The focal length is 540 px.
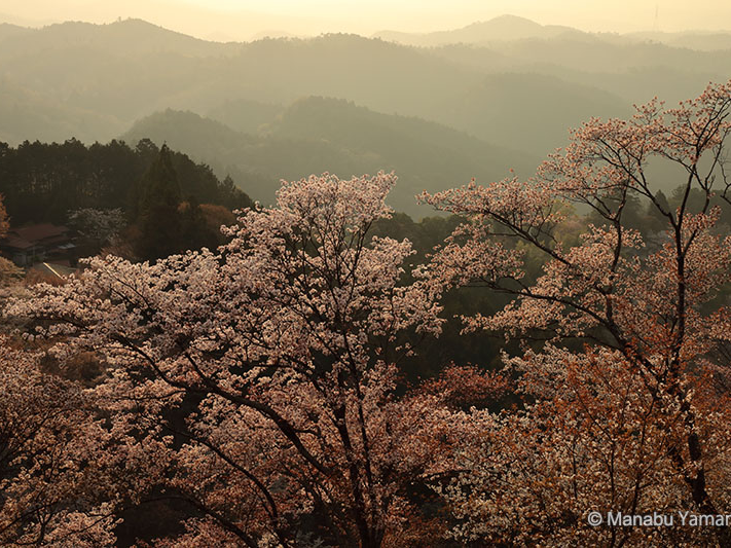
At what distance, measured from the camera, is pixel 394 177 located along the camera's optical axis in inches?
591

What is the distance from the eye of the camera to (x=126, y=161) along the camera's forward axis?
230 feet

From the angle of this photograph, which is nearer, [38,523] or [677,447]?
[677,447]

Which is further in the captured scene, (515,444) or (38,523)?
(38,523)

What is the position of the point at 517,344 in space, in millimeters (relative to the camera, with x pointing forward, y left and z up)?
(57727, -16263, -7573)

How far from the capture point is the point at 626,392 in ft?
37.5

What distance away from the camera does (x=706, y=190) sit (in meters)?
13.6

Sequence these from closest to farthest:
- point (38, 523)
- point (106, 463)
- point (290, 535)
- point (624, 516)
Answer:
point (624, 516) < point (106, 463) < point (38, 523) < point (290, 535)

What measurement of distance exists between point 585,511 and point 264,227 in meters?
9.78

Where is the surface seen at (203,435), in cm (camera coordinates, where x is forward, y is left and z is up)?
(1604, 473, -471)

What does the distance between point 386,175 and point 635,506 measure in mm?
9905

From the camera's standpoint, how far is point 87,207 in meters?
63.7

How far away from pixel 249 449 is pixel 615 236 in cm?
1331

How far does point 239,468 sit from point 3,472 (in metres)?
11.1

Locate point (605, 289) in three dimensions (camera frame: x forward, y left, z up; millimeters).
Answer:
(15872, -7067, -455)

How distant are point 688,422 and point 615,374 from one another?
234 centimetres

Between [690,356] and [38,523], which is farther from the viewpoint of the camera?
[38,523]

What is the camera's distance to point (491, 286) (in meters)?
15.6

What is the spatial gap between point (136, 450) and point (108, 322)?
17.8 ft

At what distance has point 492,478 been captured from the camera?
55.0ft

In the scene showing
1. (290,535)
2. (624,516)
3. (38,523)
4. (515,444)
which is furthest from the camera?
(290,535)

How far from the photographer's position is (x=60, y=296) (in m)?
12.9

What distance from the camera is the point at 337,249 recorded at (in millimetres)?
14510
